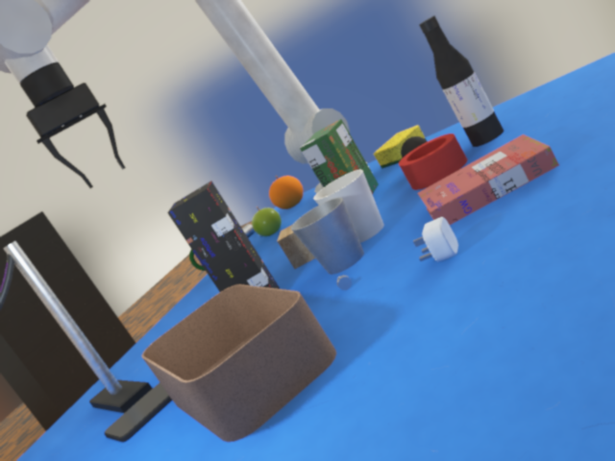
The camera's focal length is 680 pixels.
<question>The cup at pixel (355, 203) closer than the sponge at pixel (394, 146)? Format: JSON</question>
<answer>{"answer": true}</answer>
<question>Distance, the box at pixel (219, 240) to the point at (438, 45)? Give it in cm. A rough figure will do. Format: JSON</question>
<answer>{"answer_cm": 50}</answer>
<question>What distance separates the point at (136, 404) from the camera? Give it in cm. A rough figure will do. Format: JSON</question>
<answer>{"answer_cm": 92}</answer>
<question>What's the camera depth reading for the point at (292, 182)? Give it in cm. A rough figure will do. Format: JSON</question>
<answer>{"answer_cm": 156}</answer>
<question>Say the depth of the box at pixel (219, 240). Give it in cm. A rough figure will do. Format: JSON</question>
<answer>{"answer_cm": 97}</answer>
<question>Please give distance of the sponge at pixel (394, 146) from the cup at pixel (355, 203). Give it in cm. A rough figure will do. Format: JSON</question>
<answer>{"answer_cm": 40}</answer>
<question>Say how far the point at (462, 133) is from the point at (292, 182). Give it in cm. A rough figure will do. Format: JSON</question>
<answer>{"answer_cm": 41}</answer>
